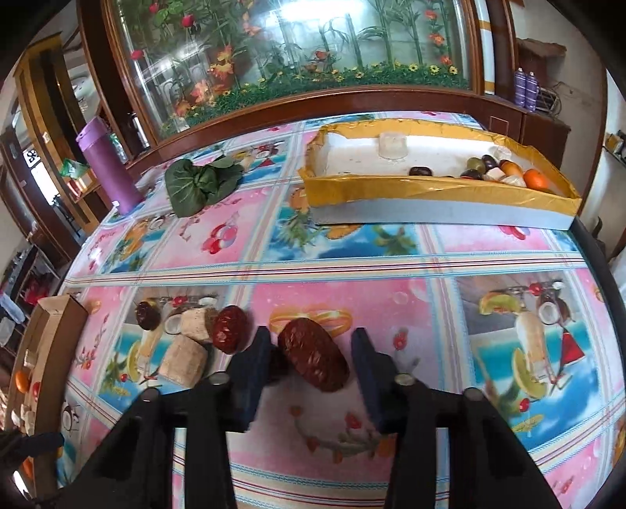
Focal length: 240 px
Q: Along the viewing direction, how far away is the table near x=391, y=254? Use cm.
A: Maybe 18 cm.
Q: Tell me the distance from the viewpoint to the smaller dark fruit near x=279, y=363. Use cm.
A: Approximately 13 cm.
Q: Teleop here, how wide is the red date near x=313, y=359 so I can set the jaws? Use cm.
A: Maybe 3 cm.
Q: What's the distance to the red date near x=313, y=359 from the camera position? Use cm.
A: Approximately 12 cm.
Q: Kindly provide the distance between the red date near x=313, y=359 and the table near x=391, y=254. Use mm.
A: ~102 mm
